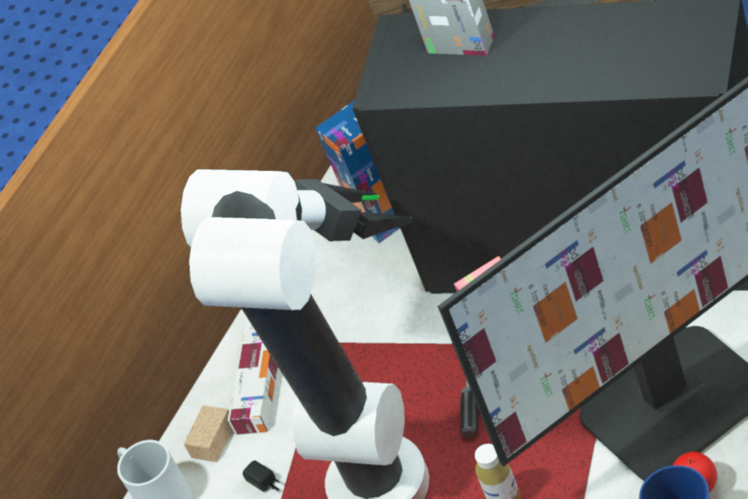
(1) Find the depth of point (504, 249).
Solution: Approx. 3.06 meters
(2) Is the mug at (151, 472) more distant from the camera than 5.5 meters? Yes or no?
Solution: No
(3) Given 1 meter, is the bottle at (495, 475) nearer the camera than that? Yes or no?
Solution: No
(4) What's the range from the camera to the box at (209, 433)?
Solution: Approx. 3.06 meters
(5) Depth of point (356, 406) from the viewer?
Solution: Approx. 2.78 meters
